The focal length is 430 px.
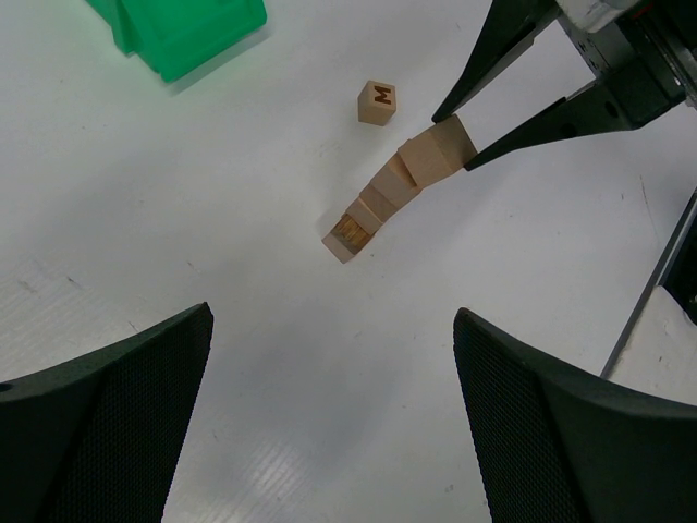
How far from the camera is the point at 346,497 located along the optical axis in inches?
13.72

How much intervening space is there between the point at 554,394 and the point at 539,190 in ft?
1.59

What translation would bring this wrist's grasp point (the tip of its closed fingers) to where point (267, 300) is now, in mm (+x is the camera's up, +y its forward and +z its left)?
(-13, 215, 62)

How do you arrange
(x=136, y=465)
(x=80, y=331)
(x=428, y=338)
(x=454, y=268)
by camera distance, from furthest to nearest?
(x=454, y=268), (x=428, y=338), (x=80, y=331), (x=136, y=465)

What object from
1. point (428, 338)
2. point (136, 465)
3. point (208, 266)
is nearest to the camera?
point (136, 465)

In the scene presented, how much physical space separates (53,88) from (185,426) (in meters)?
0.35

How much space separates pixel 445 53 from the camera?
1.663 ft

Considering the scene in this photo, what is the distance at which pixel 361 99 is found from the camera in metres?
0.43

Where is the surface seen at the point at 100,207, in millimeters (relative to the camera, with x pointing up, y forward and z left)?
(45, 337, 196)

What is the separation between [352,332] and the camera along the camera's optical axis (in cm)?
38.4

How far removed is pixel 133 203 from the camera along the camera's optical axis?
346 millimetres

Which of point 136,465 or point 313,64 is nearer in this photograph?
point 136,465

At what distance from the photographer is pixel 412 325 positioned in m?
0.41

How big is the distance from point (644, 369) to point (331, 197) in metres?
0.41

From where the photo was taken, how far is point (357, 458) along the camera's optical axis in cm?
35.9

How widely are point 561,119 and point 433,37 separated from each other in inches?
15.14

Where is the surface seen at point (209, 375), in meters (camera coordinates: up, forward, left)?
(-0.088, 0.335, 0.108)

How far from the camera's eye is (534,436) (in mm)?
83

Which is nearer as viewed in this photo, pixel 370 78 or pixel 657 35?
pixel 657 35

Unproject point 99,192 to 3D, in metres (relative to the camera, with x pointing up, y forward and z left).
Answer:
(0.058, 0.339, 0.198)

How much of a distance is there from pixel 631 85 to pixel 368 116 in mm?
309

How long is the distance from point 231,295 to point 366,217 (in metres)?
0.13

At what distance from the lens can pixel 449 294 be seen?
0.43m

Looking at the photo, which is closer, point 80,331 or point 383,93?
point 80,331

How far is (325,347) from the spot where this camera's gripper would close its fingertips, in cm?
23.0

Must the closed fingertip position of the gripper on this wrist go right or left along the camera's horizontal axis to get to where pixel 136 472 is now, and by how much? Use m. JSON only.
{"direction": "left", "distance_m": 0.043}

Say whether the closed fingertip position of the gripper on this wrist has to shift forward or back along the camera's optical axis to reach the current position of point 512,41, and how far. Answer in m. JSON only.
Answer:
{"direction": "forward", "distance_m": 0.037}
